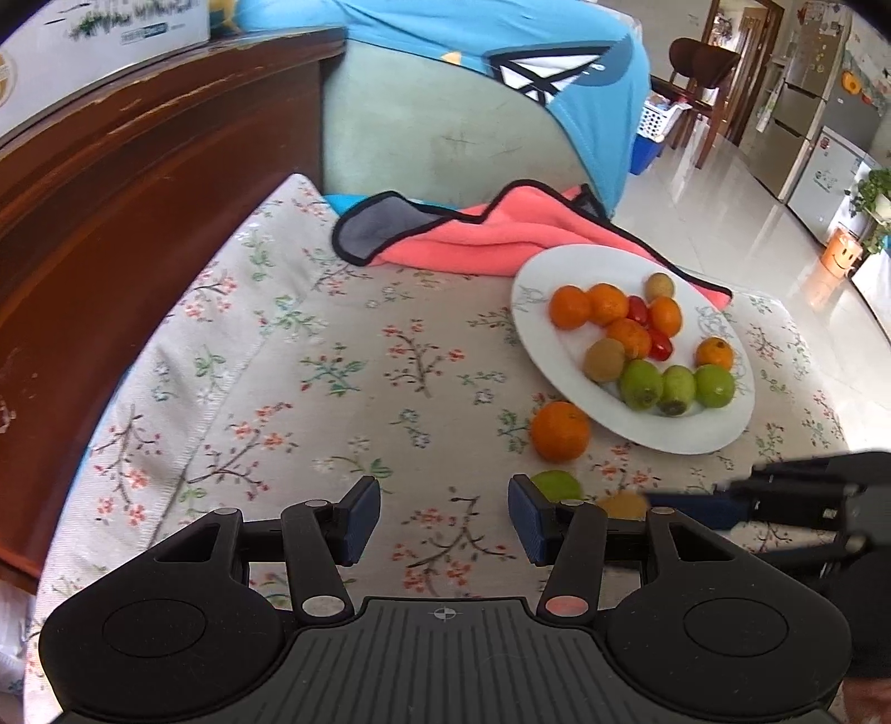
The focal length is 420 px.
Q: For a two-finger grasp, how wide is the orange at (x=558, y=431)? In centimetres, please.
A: The orange at (x=558, y=431): about 3.3 centimetres.
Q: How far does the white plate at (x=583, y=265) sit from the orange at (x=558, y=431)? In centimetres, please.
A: Roughly 17.9 centimetres in a straight line.
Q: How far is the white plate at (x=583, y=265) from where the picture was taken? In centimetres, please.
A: Maybe 32.3 centimetres.
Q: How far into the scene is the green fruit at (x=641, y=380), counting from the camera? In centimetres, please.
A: Looks like 23.0 centimetres.
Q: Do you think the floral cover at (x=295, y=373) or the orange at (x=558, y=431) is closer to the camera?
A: The closer one is the orange.
